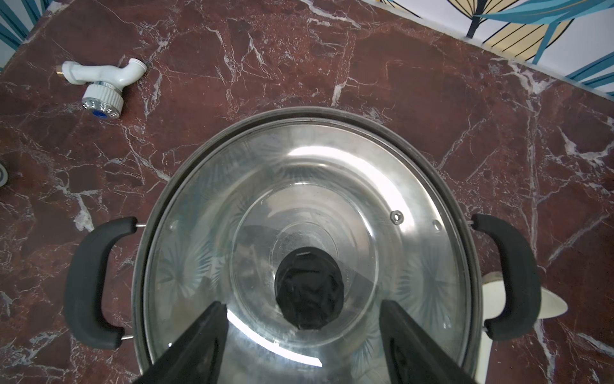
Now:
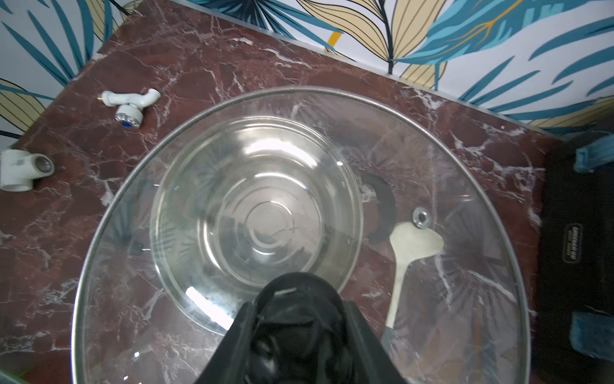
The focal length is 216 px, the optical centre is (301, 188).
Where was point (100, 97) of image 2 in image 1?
[60, 71]
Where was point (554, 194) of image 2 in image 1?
out of view
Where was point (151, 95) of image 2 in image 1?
[133, 69]
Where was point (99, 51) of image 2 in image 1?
[57, 1]
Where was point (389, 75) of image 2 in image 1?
[469, 39]
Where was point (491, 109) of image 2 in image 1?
[611, 93]
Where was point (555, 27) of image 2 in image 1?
out of view
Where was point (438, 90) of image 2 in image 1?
[538, 64]
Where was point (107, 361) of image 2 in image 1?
out of view
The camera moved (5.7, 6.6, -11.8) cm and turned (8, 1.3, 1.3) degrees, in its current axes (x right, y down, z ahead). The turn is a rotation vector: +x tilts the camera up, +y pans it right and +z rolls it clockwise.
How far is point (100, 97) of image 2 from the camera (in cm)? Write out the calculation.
Match in image 1: (60, 71)
Lens distortion: small, but non-square pixels can throw off triangulation
Depth by eye ≈ 44.4 cm
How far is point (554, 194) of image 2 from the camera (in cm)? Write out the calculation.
Match in image 1: out of view, so can't triangulate
Depth by eye ≈ 39.0 cm
